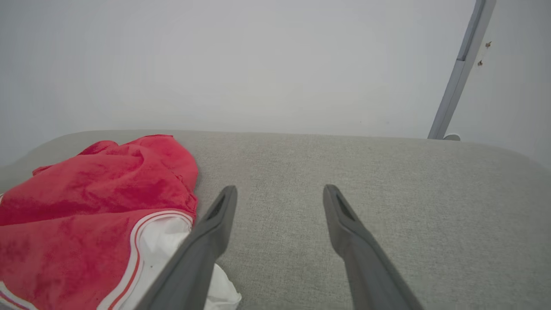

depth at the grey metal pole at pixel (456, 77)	450 mm.
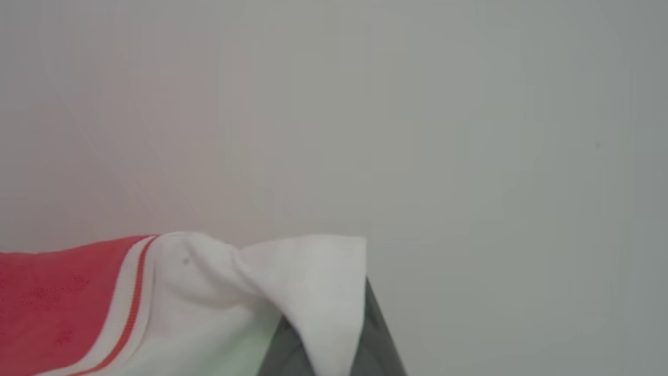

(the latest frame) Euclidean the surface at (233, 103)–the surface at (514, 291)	221 mm.
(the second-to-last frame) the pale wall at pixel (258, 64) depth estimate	500 mm.
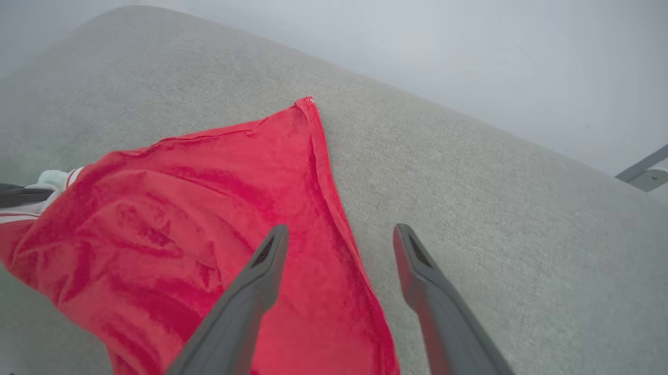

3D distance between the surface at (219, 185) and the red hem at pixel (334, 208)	123 mm.
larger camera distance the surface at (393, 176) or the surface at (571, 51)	The surface at (571, 51).
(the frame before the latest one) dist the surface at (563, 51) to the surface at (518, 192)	89 mm.
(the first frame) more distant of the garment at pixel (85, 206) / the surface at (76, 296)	The garment at pixel (85, 206).
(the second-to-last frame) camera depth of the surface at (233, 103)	255 mm.
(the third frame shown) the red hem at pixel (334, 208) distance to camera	250 mm.
